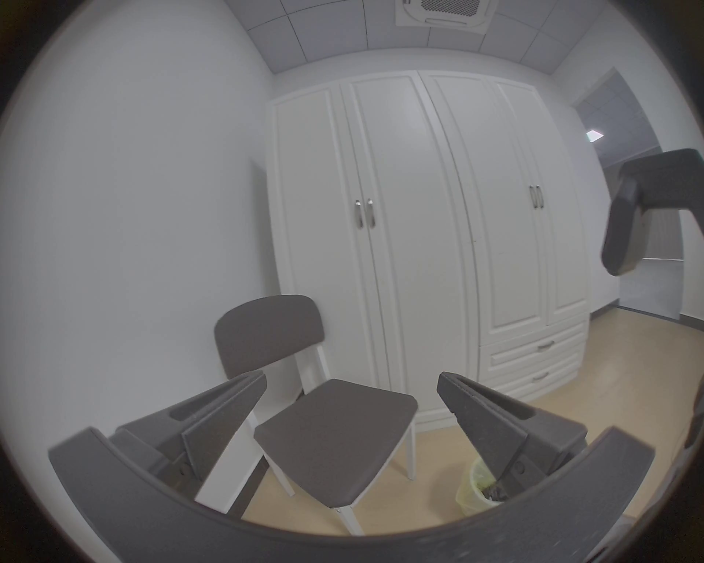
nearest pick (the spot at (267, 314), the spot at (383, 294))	The spot at (267, 314)
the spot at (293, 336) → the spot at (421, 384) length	22.8 inches
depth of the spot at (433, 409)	29.3 inches
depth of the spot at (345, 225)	28.0 inches
